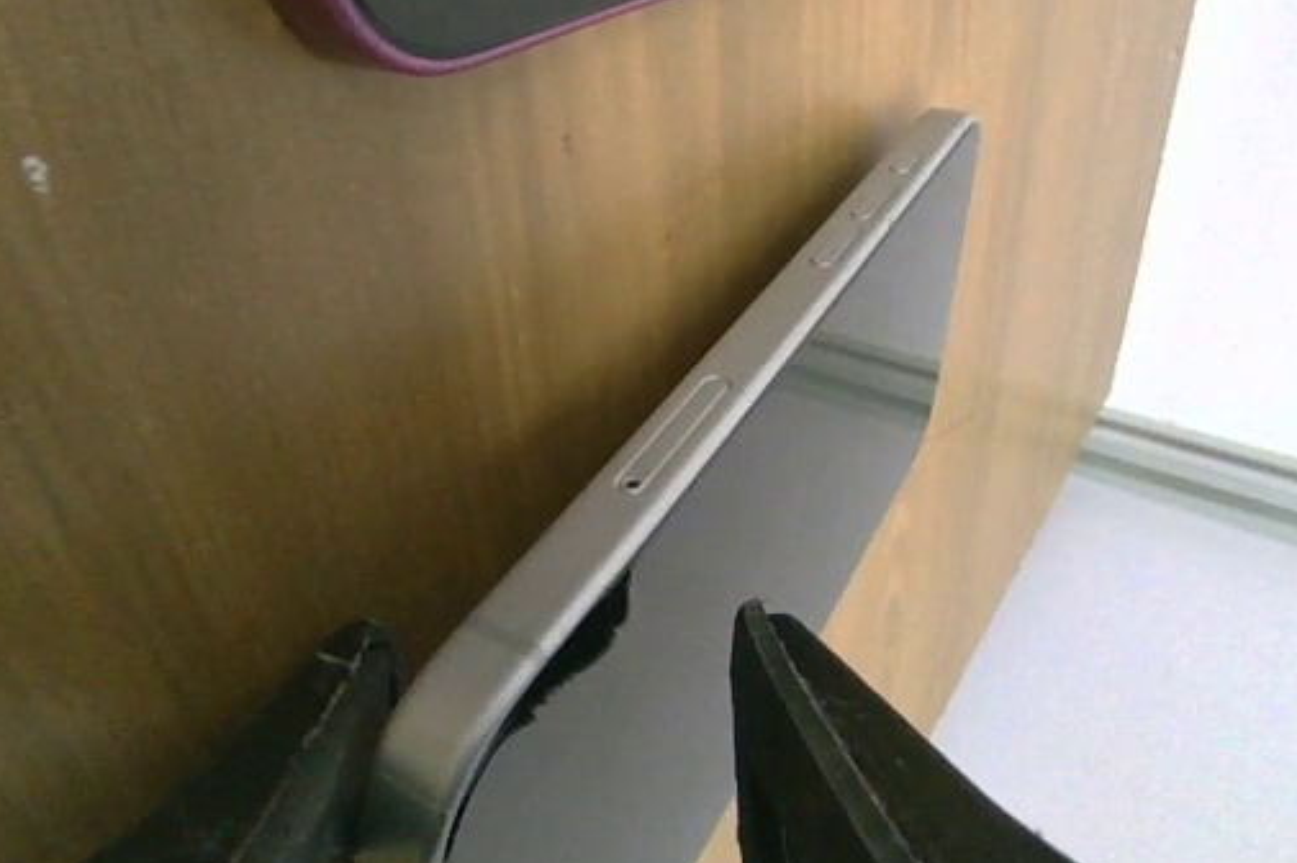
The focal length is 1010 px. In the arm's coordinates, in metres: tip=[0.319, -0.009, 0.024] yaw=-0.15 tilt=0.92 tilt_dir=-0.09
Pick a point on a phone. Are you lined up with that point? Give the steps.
Phone: at (545, 728)
Where the gripper would land, going straight down: (569, 672)
Gap right in the picture ≈ -0.010 m
Gap up in the picture ≈ 0.005 m, ignoring height (the point only appears below the landing spot because of the viewpoint)
Picture right, in the arm's axes = (cos(yaw), sin(yaw)) = (cos(-0.15), sin(-0.15)) = (0.989, -0.149)
Picture up, in the arm's axes = (-sin(yaw), cos(yaw)) = (0.149, 0.989)
Move = gap right * picture right + gap up * picture up = -0.010 * (0.989, -0.149) + 0.005 * (0.149, 0.989) = (-0.009, 0.006) m
Target = tip + move = (0.319, -0.009) + (-0.009, 0.006) = (0.310, -0.003) m
Distance to move = sqrt((-0.009)^2 + 0.006^2) = 0.011 m
Lined up (within 0.02 m)? 0.011 < 0.02, so yes
